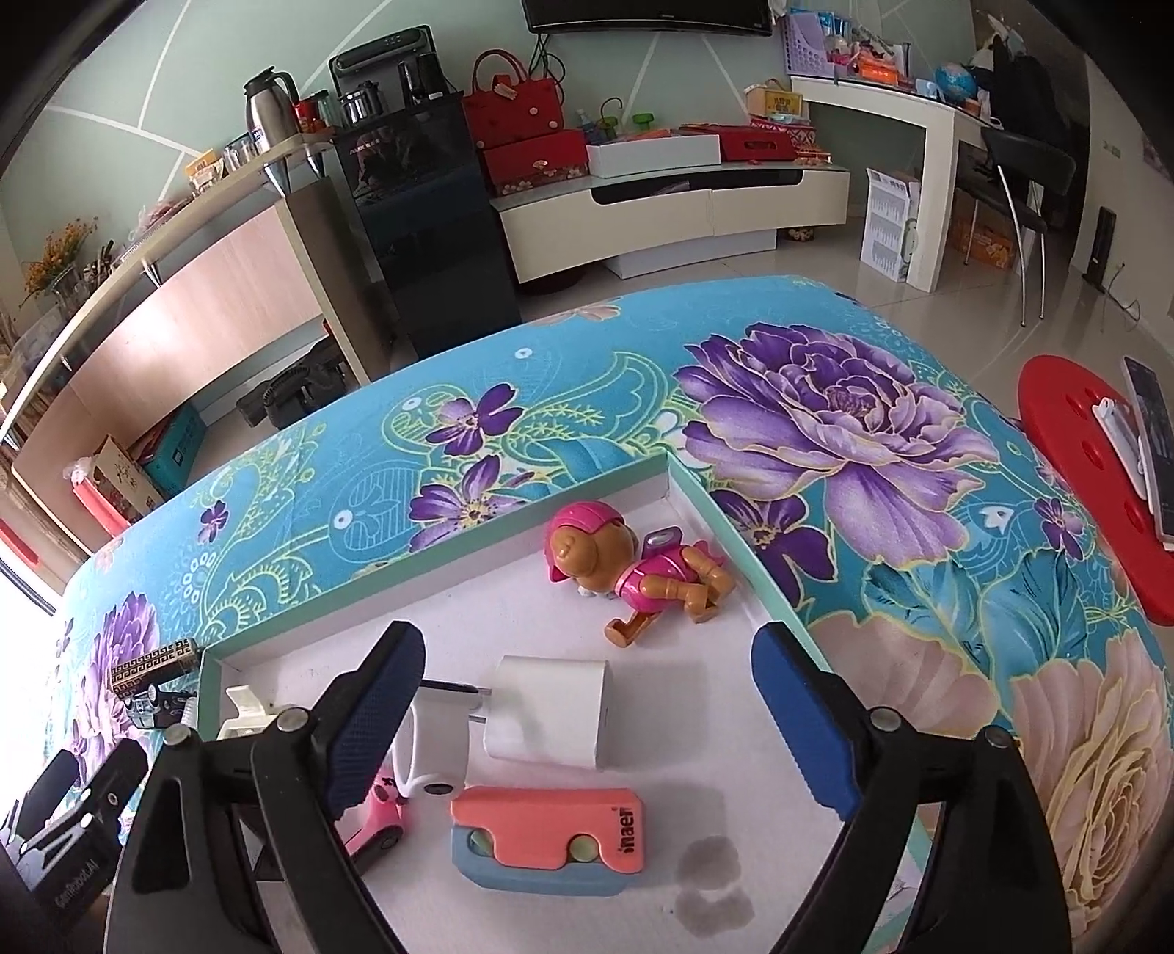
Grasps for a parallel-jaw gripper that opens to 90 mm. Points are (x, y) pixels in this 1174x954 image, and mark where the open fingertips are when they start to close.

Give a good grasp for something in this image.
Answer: [[637, 508], [673, 665]]

